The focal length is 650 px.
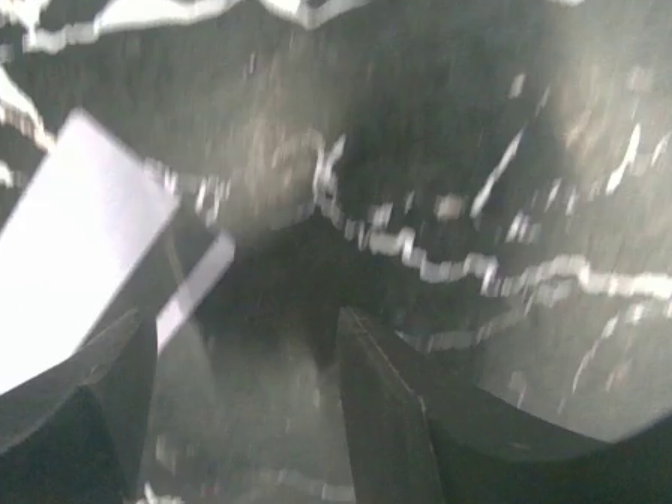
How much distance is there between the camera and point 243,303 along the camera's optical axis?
159 millimetres

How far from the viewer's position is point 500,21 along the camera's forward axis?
13.3cm

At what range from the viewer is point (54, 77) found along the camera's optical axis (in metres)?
0.154

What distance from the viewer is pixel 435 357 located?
15.4 centimetres

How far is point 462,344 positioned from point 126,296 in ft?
0.277

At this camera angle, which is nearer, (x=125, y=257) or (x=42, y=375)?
(x=42, y=375)

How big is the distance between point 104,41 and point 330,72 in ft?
0.183

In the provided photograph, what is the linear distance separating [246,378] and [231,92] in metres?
0.071

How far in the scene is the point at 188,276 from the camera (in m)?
0.160

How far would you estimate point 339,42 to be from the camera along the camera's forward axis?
0.139 metres

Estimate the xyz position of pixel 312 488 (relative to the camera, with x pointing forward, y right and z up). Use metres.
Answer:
(0.169, -0.007, -0.061)

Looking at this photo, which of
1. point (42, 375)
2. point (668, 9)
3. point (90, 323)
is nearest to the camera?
point (42, 375)

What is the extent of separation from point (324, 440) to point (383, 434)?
0.229 ft

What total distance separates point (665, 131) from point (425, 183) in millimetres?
46

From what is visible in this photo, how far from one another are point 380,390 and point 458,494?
0.121ft

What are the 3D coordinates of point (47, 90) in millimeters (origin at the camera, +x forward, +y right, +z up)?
(155, -73, 41)

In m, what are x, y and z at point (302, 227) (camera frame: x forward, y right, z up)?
(0.152, -0.008, 0.006)

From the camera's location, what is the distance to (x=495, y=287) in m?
0.147

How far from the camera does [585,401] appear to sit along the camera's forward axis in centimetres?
15.0

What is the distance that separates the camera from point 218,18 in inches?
5.61

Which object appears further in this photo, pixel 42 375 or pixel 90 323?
pixel 90 323

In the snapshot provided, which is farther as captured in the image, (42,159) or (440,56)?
(42,159)

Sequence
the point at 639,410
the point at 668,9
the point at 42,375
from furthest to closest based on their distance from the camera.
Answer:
the point at 639,410
the point at 668,9
the point at 42,375
